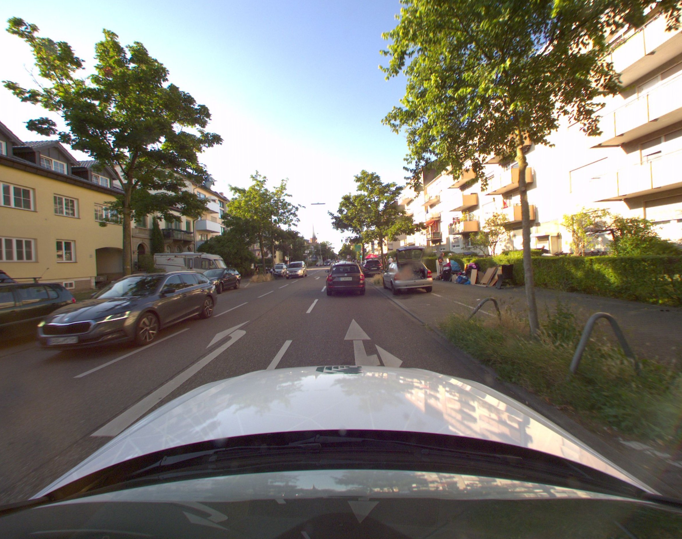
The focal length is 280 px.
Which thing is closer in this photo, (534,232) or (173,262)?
(534,232)

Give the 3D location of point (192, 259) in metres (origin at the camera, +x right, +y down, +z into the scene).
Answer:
(-13.90, -0.92, 25.76)

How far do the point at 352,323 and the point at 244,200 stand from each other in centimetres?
1930

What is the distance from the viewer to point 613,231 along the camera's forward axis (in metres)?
12.3

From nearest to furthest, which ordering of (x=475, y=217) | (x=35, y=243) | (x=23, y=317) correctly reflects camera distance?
1. (x=23, y=317)
2. (x=35, y=243)
3. (x=475, y=217)

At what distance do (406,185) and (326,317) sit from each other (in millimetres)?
3924

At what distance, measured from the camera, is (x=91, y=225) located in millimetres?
20390

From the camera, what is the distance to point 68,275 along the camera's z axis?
1856 cm

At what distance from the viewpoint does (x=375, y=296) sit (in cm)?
1187

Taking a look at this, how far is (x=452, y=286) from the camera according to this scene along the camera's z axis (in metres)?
13.4

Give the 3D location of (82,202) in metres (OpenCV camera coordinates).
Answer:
(-18.80, -4.83, 19.79)

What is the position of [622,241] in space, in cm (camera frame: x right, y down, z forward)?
(1166, -118, 1185)

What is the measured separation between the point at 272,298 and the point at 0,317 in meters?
7.53

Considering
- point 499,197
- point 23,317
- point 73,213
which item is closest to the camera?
point 23,317

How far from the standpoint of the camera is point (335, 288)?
11.5 m

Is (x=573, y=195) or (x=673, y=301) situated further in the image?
(x=573, y=195)

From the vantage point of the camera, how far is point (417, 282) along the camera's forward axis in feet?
38.0

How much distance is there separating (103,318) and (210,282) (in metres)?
3.46

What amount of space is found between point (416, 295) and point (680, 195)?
1212 centimetres

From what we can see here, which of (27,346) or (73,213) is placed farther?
(73,213)

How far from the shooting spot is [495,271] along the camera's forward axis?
41.7ft

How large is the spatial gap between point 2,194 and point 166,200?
15.3 m

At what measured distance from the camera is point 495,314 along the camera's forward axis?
17.1 ft
